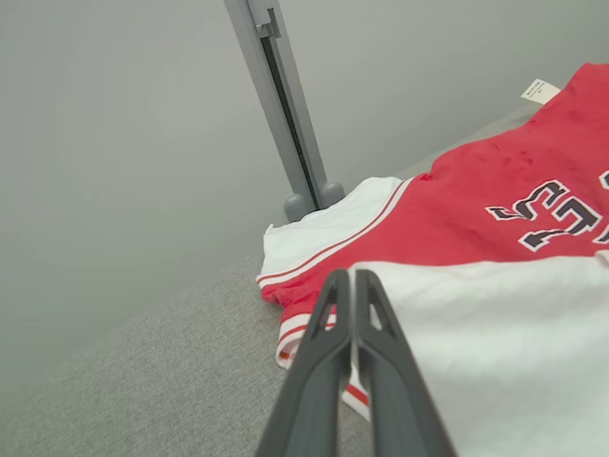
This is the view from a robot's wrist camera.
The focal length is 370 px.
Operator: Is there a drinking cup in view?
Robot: No, there's no cup.
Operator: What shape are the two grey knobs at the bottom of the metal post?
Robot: They are rounded, like small balls or domes.
Operator: What distance separates the grey post at x=277, y=91 from the camera, in inches?
Robot: That's 22 inches.
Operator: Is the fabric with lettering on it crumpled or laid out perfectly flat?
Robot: Crumpled
